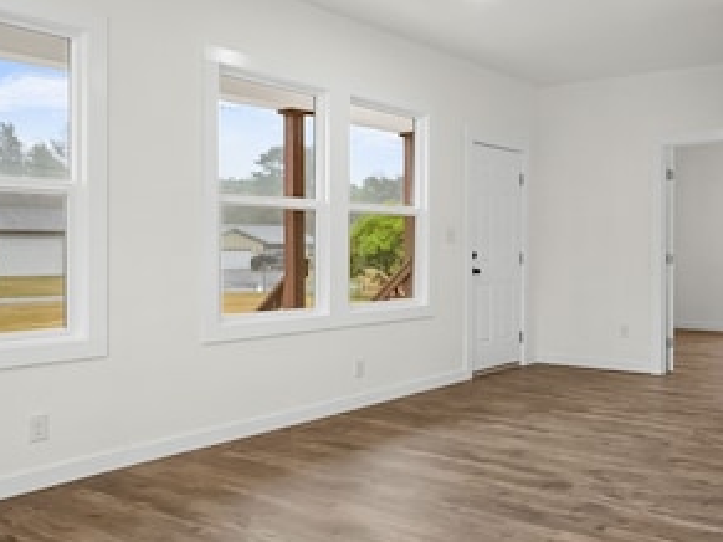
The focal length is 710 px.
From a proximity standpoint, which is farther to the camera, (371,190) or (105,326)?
(371,190)

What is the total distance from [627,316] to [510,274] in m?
1.18

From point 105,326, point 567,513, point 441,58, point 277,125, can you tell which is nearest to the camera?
point 567,513

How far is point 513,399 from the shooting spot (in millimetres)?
5316

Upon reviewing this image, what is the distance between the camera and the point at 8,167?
3.83m

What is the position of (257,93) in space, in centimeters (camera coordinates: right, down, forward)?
(-61, -114, 478)

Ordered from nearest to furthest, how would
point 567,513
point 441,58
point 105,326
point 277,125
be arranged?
point 567,513
point 105,326
point 277,125
point 441,58

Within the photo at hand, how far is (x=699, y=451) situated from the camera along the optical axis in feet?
12.2

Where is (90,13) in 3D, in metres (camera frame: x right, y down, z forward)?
(-1.28, -1.28, 3.91)

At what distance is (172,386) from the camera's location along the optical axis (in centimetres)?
429

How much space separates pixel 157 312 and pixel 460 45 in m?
3.06

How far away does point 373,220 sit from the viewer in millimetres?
5595

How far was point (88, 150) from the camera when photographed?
3929mm

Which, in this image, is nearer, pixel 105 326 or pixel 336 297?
pixel 105 326

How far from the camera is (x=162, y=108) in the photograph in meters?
4.19

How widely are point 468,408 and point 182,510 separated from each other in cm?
226

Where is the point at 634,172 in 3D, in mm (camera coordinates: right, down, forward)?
(2505, -904, 6131)

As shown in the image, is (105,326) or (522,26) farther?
(522,26)

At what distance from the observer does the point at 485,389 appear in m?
5.75

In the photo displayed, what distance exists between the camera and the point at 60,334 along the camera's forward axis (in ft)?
13.0

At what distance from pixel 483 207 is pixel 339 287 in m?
1.89

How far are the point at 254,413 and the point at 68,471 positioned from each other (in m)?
1.07

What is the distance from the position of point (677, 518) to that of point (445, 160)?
368 centimetres
